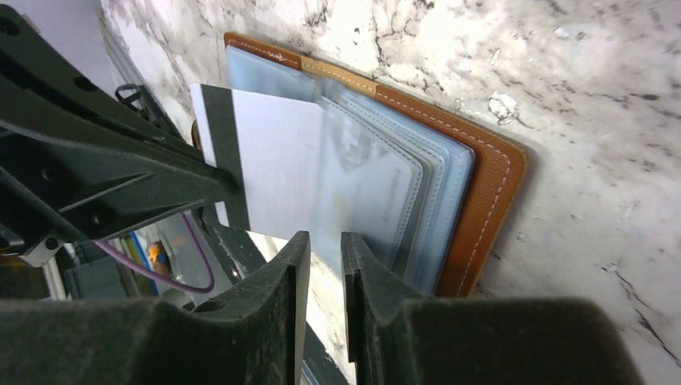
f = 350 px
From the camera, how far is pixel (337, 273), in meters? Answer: Depth: 0.174 meters.
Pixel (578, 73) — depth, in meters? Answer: 0.077 meters, roughly.
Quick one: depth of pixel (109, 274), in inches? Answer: Pixel (109, 274) sits about 74.5 inches away.
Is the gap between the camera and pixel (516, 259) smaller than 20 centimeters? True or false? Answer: True.
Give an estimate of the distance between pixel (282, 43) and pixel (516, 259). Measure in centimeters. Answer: Around 13.8 centimeters, point to point.
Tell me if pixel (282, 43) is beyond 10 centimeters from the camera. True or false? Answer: True.
